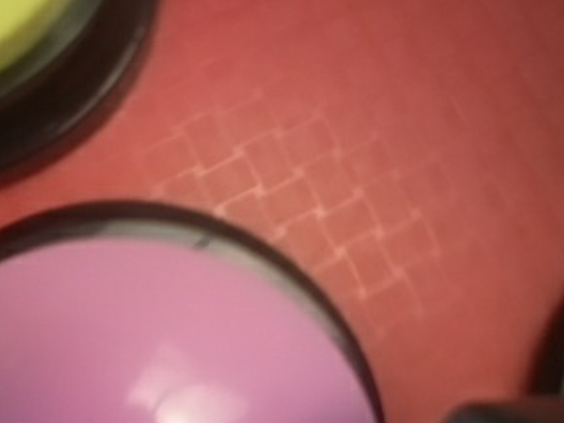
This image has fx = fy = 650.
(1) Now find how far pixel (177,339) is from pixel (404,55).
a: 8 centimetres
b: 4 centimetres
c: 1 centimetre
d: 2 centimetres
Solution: a: 8 centimetres
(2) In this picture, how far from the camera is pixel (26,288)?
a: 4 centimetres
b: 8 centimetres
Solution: b: 8 centimetres
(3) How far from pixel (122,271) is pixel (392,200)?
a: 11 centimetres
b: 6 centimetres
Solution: b: 6 centimetres
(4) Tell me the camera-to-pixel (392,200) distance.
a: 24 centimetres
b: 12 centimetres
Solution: b: 12 centimetres
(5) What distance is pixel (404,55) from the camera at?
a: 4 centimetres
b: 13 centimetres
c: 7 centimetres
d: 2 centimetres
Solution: b: 13 centimetres
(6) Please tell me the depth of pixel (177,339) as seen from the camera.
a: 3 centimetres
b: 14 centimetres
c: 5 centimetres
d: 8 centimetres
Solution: d: 8 centimetres
